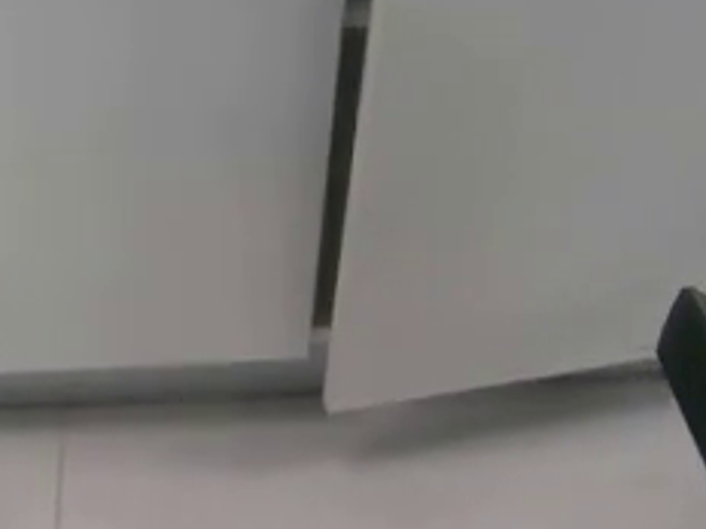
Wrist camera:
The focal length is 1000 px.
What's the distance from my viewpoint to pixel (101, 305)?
I'd estimate 29.8 inches.
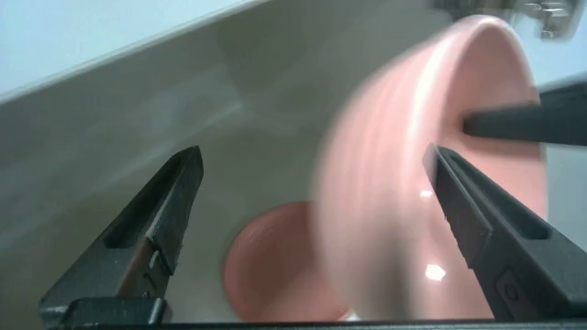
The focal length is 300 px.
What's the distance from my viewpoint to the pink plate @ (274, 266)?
I'd estimate 13.8 inches.
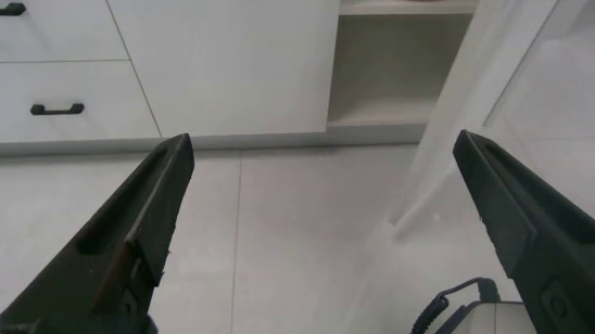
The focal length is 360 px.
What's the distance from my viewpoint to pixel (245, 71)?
I'd estimate 28.4 inches.
